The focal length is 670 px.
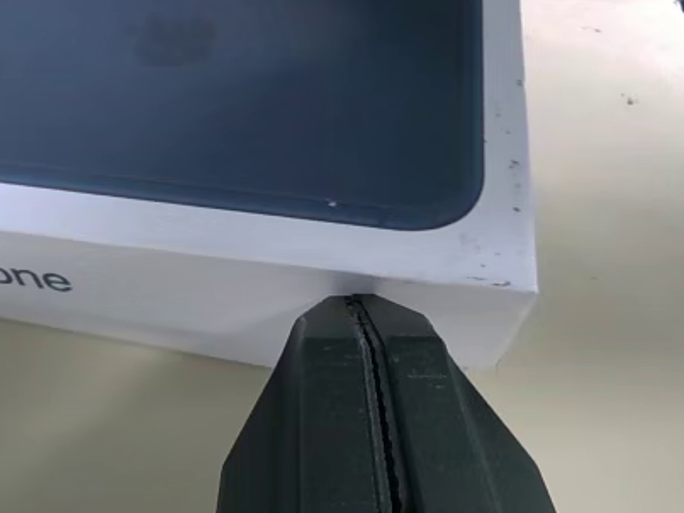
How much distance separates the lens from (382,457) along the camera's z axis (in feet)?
0.21

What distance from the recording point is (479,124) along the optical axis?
0.11 m

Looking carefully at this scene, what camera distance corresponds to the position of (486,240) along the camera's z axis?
0.10 m

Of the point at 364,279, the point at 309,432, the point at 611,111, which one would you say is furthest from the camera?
the point at 611,111

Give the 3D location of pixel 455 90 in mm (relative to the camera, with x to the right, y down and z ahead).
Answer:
(18, -27, 111)

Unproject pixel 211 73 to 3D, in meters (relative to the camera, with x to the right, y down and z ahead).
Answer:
(-0.022, -0.030, 0.109)

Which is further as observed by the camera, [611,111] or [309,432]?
[611,111]

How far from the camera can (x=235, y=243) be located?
9.1cm

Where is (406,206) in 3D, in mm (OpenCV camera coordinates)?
(9, -7, 97)

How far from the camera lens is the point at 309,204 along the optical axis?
3.77 inches

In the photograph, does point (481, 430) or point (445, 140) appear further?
point (445, 140)

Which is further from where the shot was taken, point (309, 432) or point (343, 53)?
point (343, 53)

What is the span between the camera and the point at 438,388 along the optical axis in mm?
70

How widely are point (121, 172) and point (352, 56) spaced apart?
0.04 meters

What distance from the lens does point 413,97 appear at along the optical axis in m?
0.11

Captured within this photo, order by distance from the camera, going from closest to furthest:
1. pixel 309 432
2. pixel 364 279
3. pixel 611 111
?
pixel 309 432, pixel 364 279, pixel 611 111

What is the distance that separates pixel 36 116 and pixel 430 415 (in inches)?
3.01

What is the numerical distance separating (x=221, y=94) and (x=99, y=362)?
0.172 ft

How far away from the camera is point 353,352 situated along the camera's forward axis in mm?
76

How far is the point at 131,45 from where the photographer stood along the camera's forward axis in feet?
0.37

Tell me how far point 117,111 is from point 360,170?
0.129ft

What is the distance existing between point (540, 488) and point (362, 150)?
0.06 metres

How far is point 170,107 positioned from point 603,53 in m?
0.16
